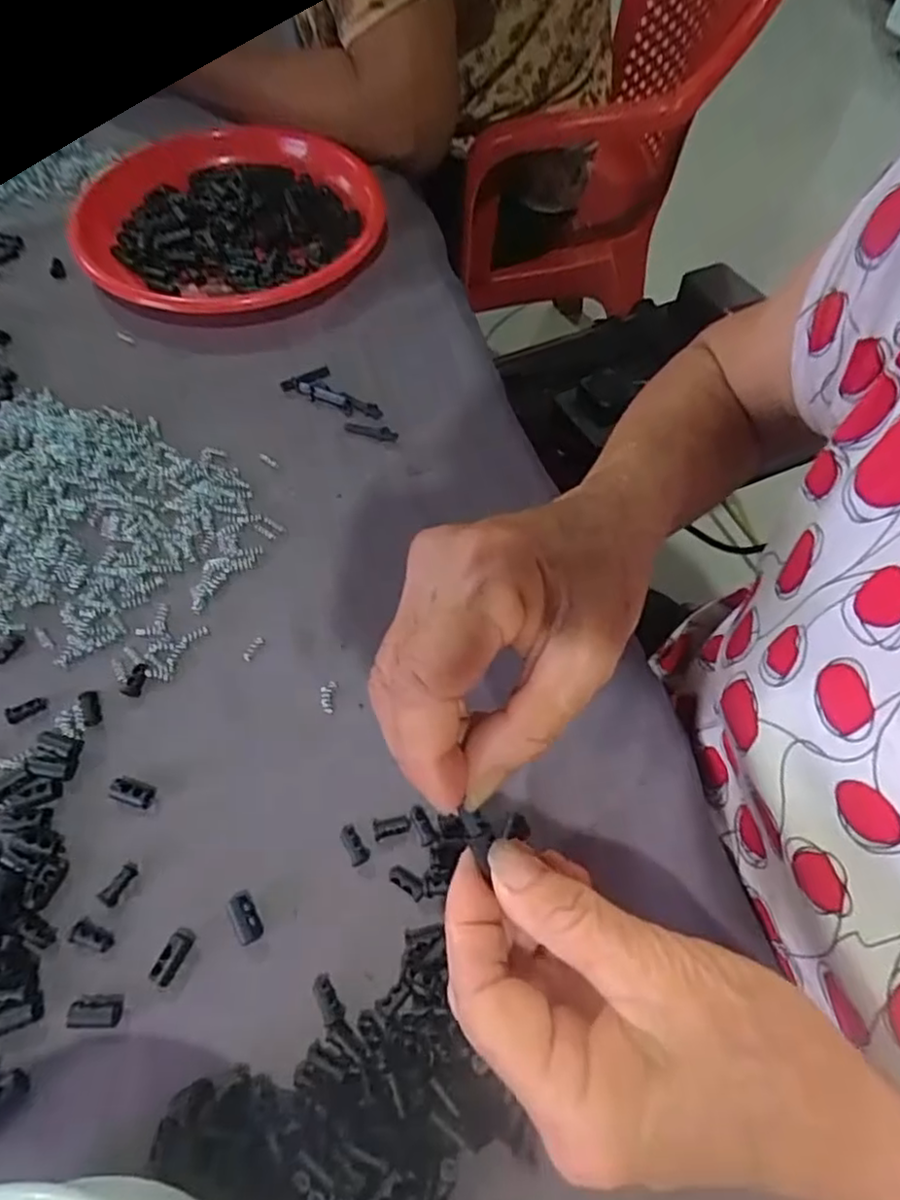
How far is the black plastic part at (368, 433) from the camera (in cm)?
40.9
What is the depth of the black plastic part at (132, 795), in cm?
29.3
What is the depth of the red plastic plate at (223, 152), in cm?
48.6
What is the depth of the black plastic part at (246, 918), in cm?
27.2
